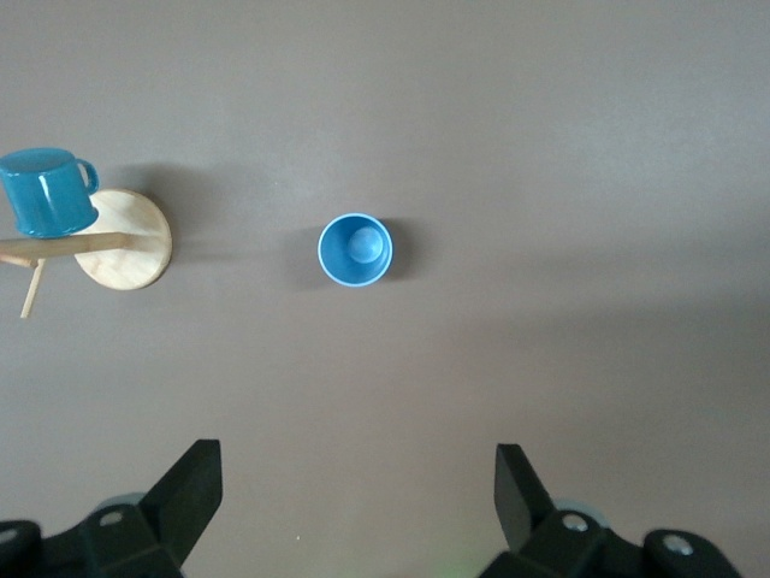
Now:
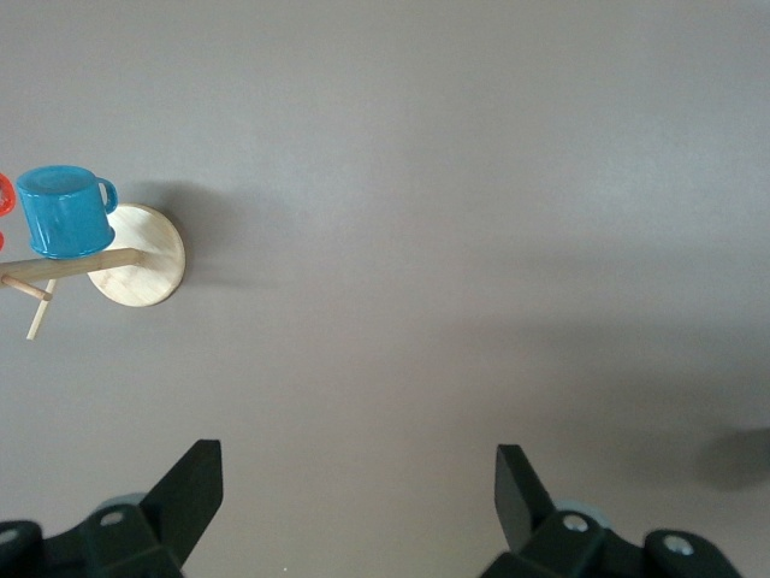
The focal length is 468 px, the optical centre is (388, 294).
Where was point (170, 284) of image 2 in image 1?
[159, 265]
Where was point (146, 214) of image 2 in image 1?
[129, 198]
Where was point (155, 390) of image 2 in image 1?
[154, 371]
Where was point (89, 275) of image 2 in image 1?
[78, 260]
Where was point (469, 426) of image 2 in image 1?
[464, 380]
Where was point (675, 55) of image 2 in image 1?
out of view
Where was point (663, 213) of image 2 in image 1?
[635, 151]
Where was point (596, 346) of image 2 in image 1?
[581, 288]
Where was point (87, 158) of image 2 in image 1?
[66, 147]
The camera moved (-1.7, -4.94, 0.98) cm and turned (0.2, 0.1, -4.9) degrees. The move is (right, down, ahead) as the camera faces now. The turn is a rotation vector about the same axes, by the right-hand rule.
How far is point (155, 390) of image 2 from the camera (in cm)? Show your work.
In image 1: (154, 371)
Lens distortion: small
With the camera's turn undone = (154, 371) rotated by (-0.2, -0.1, 4.9) degrees = (147, 352)
Shift in y = 352 - 390 = -38 px
Pixels from centre = 352 - 294 = 58 px
Depth = (focal length · move down - pixels from centre · move ahead) / shift = (468 · (-4.94) - 58 · 0.98) / (-38) = (-2311.92 - 56.84) / (-38) = -2368.76 / (-38) = 62.3 cm
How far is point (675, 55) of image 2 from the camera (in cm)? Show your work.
In image 1: out of view, so can't triangulate
Depth by eye ≈ 52.4 cm
